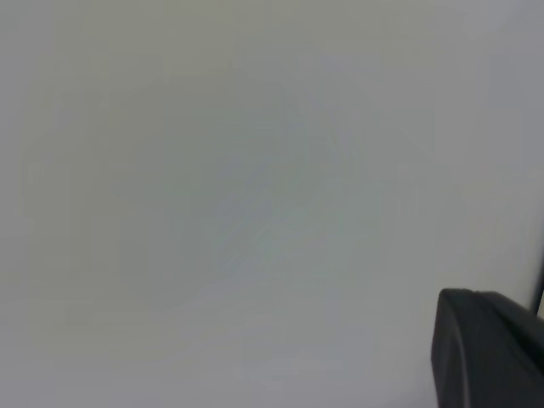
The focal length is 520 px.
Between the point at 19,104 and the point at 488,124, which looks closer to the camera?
the point at 19,104

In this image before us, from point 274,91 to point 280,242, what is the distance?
0.641ft

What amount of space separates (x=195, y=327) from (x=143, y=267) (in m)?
0.113

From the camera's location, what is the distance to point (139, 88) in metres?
0.549

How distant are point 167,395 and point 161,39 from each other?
44.9cm

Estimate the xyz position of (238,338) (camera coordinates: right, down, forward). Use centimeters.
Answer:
(-5.3, 17.4, 70.5)

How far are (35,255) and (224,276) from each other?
0.219 m

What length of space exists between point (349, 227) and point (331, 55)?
9.24 inches

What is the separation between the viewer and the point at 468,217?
788 millimetres

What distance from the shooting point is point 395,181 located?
0.724 meters

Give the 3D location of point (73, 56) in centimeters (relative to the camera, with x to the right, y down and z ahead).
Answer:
(-20.1, -15.2, 51.9)

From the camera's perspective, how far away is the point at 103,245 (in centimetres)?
58.9

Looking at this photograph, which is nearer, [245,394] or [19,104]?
[19,104]

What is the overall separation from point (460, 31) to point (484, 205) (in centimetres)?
26.2

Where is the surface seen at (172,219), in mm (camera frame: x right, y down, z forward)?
(-123, 11, 608)

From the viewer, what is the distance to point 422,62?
0.652m

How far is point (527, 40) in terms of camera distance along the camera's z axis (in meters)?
0.687

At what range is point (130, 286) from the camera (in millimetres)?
618

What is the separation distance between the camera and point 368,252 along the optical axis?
0.751 m

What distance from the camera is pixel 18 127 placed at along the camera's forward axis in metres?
0.524

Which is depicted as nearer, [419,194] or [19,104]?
[19,104]
